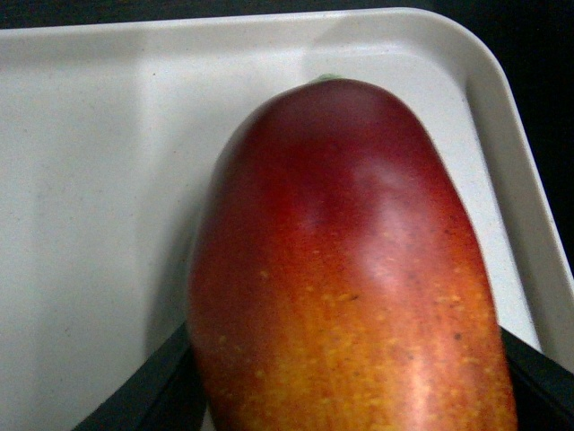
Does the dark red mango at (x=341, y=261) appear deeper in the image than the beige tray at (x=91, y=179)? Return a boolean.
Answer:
False
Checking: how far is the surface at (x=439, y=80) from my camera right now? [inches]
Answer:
5.1
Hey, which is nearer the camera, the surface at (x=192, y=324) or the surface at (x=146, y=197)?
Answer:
surface at (x=192, y=324)
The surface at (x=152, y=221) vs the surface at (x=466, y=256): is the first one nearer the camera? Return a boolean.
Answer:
False
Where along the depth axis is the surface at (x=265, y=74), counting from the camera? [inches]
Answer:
4.9
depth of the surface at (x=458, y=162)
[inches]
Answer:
4.8
